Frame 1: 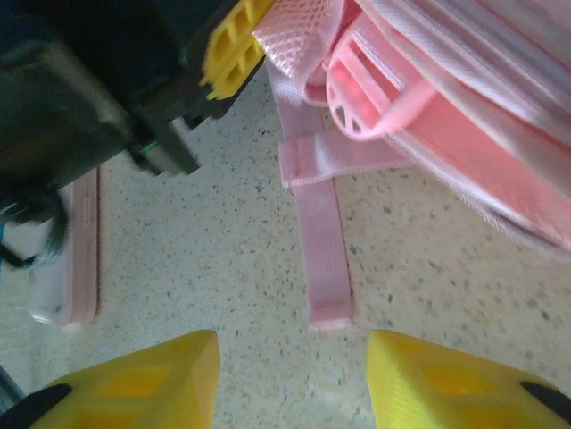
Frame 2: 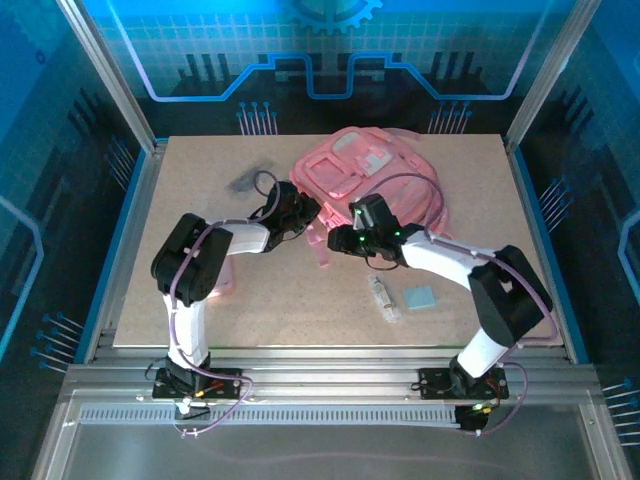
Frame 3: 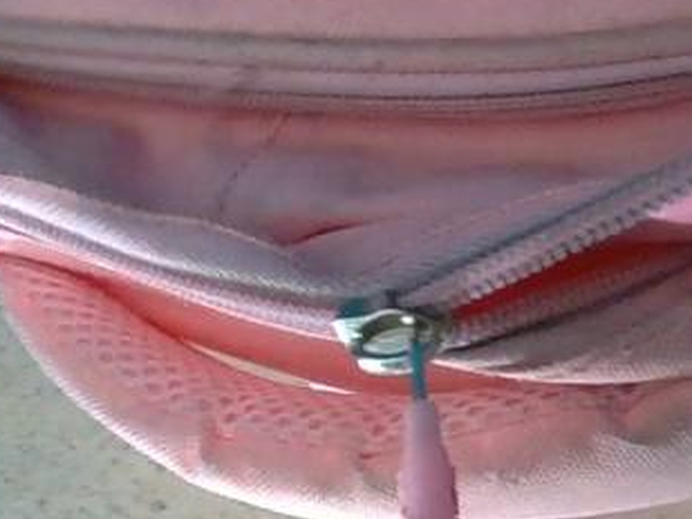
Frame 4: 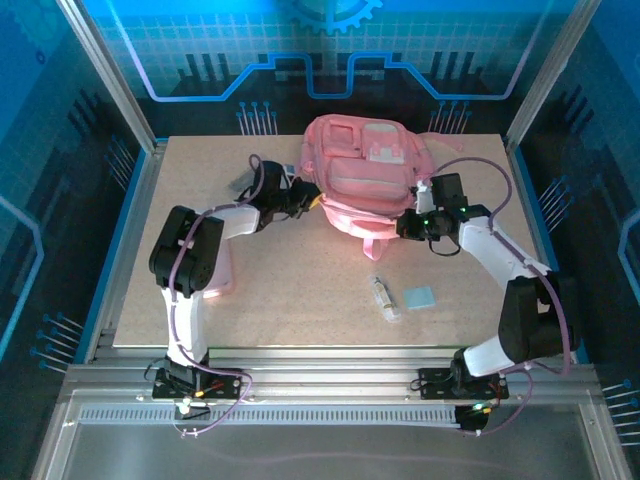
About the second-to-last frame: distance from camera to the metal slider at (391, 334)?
It's roughly 4.2 inches from the lens.

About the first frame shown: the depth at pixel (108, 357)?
Somewhere near 12.2 inches.

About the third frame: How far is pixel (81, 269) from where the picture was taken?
It's roughly 5.7 inches from the lens.

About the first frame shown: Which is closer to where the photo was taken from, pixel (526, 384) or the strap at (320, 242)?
The nearer one is pixel (526, 384).

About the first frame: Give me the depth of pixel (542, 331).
About 5.2 inches from the camera.

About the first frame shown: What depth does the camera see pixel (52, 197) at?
4.8 inches from the camera.

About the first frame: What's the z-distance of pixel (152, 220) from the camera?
It's about 11.0 inches away.

